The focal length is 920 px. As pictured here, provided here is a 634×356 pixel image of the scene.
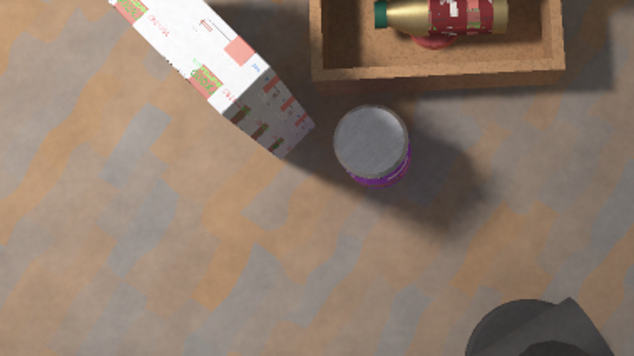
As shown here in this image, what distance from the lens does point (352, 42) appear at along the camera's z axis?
40.41 inches

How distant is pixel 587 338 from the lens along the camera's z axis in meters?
0.761

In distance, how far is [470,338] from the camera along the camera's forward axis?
952 millimetres

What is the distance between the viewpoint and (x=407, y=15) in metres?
0.955

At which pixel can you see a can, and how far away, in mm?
(373,146), 903 mm

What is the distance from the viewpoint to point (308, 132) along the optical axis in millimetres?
1025

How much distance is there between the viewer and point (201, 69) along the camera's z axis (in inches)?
29.46

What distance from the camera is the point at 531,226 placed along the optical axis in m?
0.983

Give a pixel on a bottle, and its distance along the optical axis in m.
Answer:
(445, 12), 0.948 m

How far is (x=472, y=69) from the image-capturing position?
3.064ft
